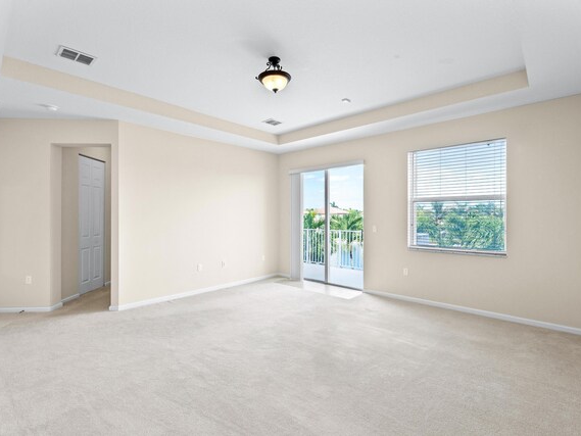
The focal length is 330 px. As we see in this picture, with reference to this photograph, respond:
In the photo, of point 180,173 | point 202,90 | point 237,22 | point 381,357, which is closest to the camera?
point 237,22

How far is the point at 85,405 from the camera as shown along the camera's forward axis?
2281mm

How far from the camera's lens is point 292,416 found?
7.01 feet

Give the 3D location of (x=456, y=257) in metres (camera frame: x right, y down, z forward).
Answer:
(2.25, 0.54, 4.37)

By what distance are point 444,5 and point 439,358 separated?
112 inches

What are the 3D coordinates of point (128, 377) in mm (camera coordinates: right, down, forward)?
(-1305, 1283, 2669)

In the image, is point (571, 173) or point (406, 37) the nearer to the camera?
point (406, 37)

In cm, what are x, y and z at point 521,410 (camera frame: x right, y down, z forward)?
(153, 128, 213)

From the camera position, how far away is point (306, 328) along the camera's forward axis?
377 cm

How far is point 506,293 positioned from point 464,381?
76.6 inches

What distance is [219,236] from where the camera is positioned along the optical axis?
19.0ft

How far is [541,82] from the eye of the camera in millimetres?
3164

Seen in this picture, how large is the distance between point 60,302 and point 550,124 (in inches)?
265

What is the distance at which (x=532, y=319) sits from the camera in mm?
3753

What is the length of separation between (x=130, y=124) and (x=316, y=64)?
283cm

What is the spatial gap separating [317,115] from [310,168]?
57.7 inches

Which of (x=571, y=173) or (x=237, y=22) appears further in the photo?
(x=571, y=173)

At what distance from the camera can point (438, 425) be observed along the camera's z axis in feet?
6.61

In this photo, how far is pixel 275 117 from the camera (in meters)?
4.94

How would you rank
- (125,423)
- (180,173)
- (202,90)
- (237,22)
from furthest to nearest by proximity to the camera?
(180,173) > (202,90) > (237,22) > (125,423)

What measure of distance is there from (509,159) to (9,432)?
5158 mm

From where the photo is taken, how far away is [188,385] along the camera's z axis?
2.53m

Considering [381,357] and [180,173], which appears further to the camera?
[180,173]
